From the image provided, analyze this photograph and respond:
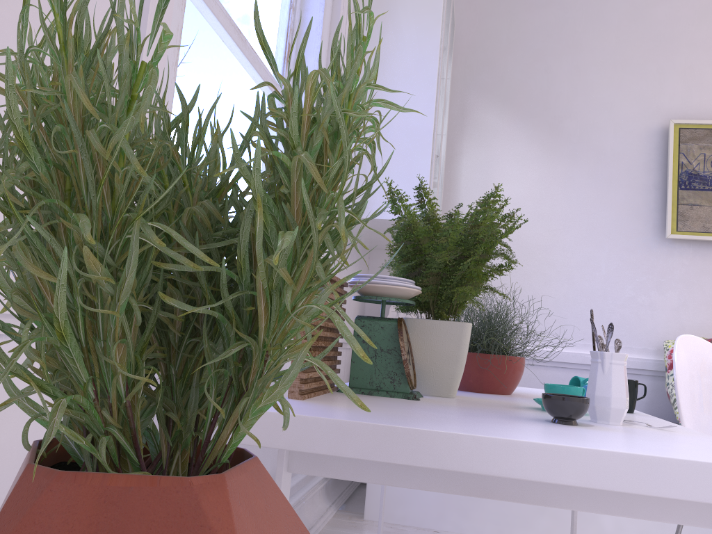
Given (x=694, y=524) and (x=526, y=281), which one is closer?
(x=694, y=524)

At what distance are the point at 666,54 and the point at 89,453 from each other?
12.4 ft

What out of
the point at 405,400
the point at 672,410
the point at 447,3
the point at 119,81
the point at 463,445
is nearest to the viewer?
the point at 119,81

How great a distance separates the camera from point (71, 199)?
0.22 metres

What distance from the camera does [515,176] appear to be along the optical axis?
3392 mm

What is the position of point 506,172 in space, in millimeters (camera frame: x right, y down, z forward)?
(832, -524, 3406)

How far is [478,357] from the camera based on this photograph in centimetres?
167

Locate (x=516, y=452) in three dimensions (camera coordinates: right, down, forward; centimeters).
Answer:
(21, 24, 80)

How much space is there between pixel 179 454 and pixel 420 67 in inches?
98.7

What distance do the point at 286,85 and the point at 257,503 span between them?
0.17 m

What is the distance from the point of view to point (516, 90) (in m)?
3.46

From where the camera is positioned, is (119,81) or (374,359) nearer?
(119,81)

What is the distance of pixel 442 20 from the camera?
260cm

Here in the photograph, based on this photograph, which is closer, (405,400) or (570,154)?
(405,400)

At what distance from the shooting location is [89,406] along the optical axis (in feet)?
0.74

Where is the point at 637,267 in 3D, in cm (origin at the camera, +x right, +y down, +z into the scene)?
(147, 0, 321)

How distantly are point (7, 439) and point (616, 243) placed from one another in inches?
121

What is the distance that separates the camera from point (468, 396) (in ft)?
4.95

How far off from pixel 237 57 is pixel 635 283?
236 centimetres

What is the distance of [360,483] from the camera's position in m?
3.32

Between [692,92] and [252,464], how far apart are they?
368cm

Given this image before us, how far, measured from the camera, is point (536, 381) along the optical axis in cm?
323

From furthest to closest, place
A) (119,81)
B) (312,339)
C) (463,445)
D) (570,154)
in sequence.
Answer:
(570,154) > (463,445) > (312,339) > (119,81)
